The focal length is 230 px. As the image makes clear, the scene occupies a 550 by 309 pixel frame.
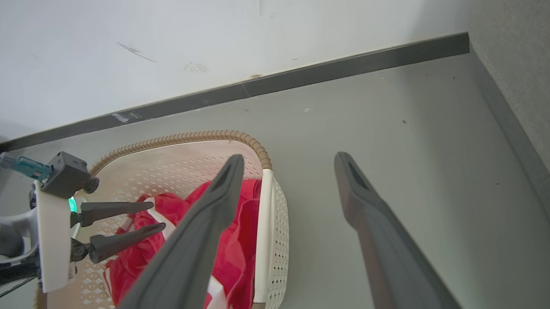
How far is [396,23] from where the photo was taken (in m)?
0.35

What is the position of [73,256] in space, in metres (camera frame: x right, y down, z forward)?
(-0.194, 0.098, 0.213)

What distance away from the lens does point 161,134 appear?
55.0cm

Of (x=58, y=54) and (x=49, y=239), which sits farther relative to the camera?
(x=58, y=54)

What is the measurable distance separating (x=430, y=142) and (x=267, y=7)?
327 mm

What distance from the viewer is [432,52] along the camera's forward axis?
39.7 cm

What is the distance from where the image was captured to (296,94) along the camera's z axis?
475 mm

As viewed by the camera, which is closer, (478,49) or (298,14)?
(478,49)

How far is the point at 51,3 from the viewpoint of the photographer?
0.33 meters

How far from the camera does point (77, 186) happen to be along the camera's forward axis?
211mm

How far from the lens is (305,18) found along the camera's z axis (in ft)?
1.15

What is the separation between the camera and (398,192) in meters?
0.33

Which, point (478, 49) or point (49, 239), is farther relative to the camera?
point (478, 49)

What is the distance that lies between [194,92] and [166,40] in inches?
5.14

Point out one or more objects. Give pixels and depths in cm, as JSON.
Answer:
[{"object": "dark baseboard", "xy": [350, 70], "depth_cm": 43.8}]

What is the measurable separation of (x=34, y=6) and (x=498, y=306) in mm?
761

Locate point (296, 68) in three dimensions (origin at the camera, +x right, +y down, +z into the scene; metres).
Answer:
(0.044, -0.169, 0.443)

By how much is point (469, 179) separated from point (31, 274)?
514mm
